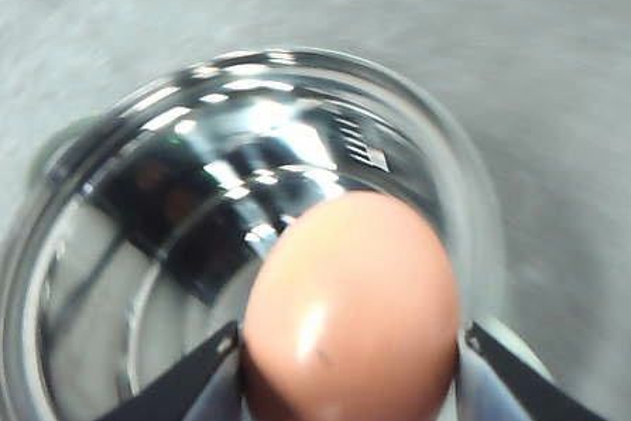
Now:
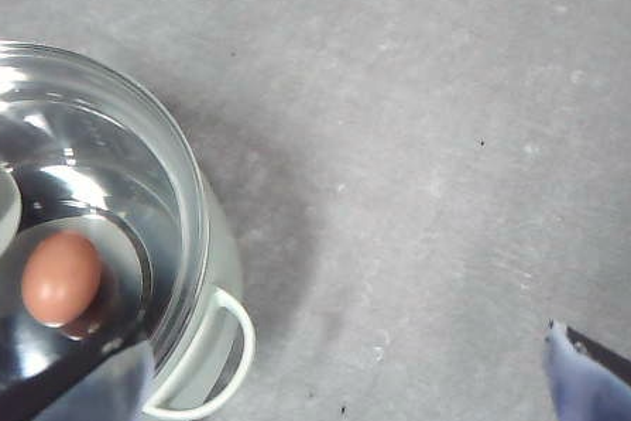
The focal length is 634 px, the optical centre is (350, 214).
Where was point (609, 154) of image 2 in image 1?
out of view
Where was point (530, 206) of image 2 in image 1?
out of view
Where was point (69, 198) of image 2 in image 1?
hidden
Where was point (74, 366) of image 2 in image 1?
on the gripper
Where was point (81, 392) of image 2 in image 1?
on the gripper
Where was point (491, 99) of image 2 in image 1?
out of view
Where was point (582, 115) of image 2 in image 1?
out of view
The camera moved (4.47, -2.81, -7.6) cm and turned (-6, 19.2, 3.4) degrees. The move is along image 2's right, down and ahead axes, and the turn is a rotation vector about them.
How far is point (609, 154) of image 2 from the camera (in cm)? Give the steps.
Match in image 1: out of view, so can't triangulate
Depth ≈ 51.9 cm
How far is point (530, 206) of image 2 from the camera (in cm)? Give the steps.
Match in image 1: out of view, so can't triangulate
Depth ≈ 50.0 cm
